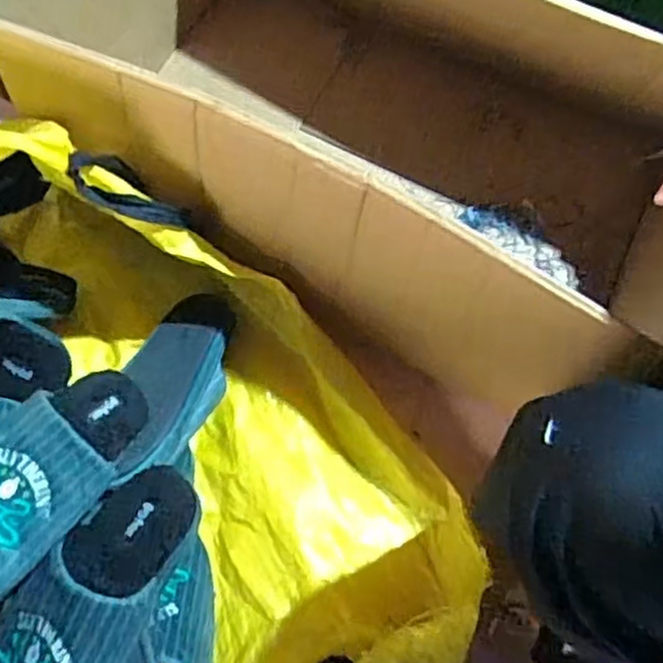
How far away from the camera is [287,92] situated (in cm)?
102.1

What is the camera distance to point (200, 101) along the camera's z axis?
0.619 m

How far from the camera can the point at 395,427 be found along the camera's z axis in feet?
2.527

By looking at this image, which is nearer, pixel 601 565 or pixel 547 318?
pixel 601 565

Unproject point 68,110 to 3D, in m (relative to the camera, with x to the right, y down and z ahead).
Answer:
(-0.280, -0.236, 0.717)

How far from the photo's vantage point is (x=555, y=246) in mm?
880

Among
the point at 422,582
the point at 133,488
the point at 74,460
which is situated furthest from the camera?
the point at 422,582

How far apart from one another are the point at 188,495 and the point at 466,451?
316 mm

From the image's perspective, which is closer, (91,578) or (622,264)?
(91,578)

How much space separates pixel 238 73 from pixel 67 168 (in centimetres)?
46.2

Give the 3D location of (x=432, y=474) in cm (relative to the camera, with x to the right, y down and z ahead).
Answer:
(10.7, 14.9, 76.7)

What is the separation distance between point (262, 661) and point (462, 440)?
306mm

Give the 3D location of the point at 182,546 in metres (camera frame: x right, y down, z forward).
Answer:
(-0.134, 0.191, 0.648)

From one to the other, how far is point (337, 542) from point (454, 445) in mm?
172

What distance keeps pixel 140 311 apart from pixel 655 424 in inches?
24.95

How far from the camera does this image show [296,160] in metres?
0.613

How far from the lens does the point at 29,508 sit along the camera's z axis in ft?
1.825

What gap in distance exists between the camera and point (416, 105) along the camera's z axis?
966mm

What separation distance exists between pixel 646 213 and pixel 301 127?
45.9 centimetres

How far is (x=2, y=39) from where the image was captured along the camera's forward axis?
648 millimetres

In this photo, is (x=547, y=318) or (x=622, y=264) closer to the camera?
(x=547, y=318)

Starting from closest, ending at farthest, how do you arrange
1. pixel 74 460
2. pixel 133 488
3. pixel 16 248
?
pixel 74 460, pixel 133 488, pixel 16 248

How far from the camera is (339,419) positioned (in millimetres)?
785
